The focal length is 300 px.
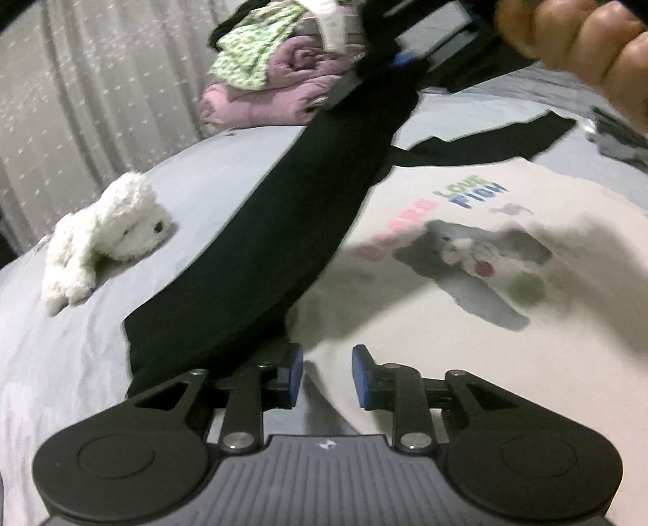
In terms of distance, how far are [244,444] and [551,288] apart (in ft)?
0.707

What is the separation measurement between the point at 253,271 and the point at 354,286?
0.084 metres

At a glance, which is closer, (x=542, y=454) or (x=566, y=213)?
(x=542, y=454)

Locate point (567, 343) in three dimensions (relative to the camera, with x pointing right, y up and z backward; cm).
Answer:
(14.8, -3.9, -13.9)

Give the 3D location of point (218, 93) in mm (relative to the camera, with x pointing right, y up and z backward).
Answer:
(-703, 1217, -1596)

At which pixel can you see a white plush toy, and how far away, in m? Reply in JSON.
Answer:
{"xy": [101, 239], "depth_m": 0.332}

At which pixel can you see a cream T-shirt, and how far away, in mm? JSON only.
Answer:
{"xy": [466, 324], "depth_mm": 174}

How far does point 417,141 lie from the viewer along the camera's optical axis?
482 mm

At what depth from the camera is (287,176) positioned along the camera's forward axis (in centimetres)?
16.0

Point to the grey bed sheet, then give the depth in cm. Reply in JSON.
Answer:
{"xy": [211, 170], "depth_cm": 66.0}

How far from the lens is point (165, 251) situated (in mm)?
370

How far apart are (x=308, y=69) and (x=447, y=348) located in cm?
96.6

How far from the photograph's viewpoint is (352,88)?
137 millimetres

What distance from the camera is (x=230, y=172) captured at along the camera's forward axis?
586mm

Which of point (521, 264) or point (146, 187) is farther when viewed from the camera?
point (146, 187)

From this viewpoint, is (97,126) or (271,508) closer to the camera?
(271,508)

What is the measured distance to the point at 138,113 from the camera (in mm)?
1631

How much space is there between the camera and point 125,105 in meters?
1.539

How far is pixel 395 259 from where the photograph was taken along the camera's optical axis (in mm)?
239

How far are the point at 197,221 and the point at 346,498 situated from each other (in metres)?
0.445
